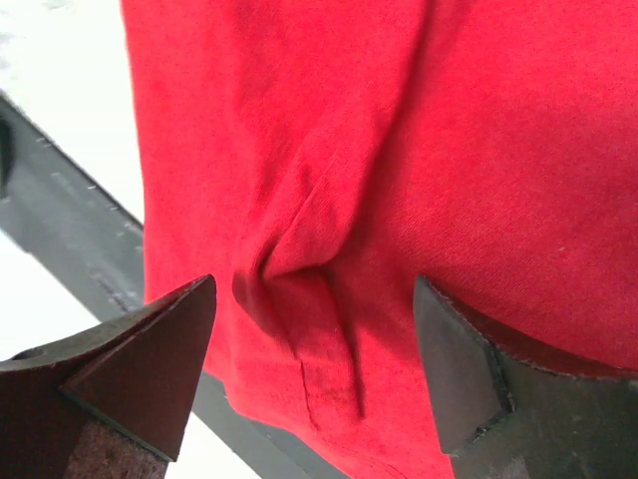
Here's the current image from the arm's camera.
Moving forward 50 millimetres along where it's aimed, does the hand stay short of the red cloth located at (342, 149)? No
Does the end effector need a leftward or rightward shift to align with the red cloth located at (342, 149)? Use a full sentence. In this image, the red cloth located at (342, 149) sits on the gripper's right.
